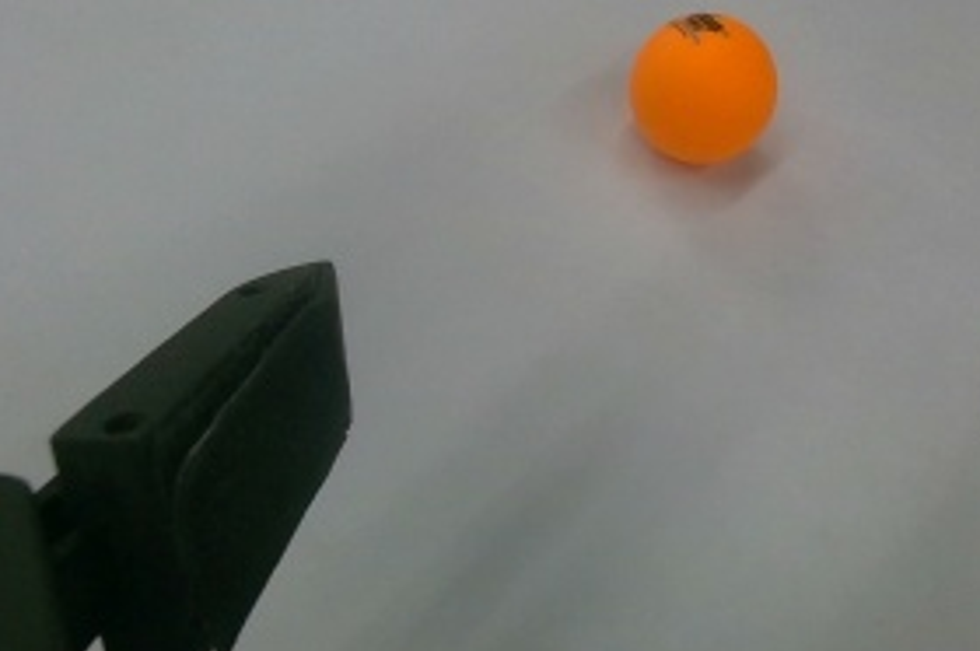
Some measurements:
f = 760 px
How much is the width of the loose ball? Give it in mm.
37

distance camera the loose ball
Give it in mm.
192

